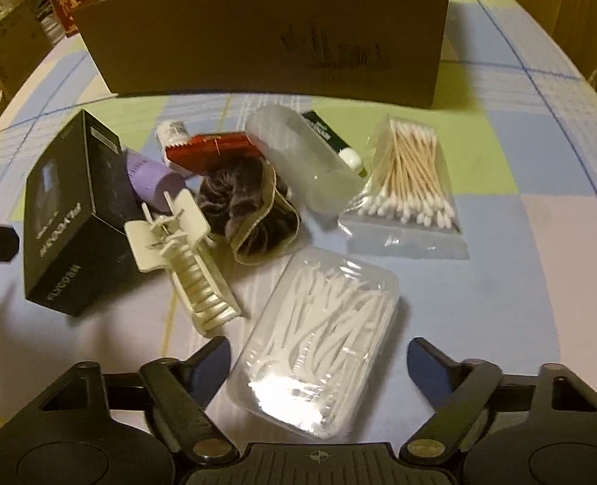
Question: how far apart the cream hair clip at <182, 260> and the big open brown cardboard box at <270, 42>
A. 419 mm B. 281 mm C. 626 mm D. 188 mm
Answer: D.

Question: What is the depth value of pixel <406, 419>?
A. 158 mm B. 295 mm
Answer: A.

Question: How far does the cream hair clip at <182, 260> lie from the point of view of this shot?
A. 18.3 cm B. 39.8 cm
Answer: A.

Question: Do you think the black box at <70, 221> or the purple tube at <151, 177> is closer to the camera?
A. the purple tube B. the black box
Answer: B.

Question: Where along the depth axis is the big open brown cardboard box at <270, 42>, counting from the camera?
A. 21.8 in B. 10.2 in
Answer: B.

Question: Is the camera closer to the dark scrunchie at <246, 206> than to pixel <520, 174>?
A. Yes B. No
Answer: A.

